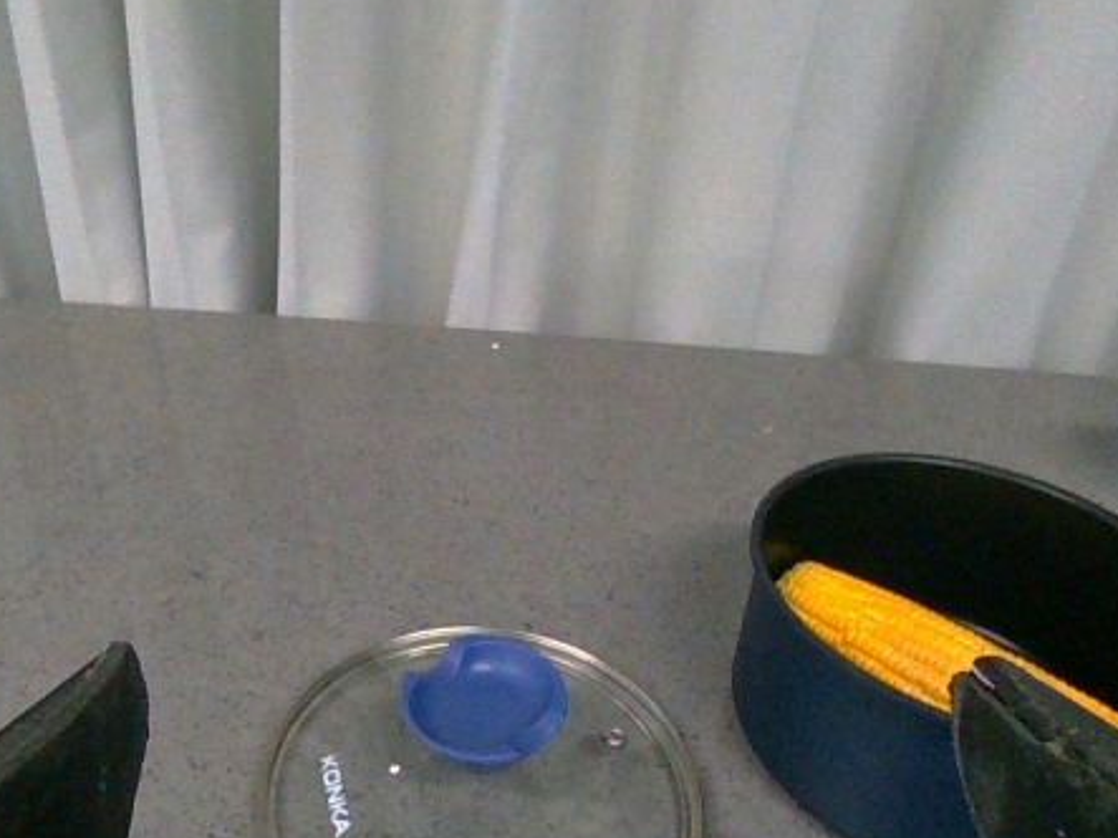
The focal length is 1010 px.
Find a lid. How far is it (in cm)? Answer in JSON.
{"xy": [480, 801], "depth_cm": 38.5}
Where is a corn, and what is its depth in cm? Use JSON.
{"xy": [899, 642], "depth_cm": 37.6}
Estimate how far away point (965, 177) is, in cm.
65.0
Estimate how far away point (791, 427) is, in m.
0.64
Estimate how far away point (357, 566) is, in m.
0.51
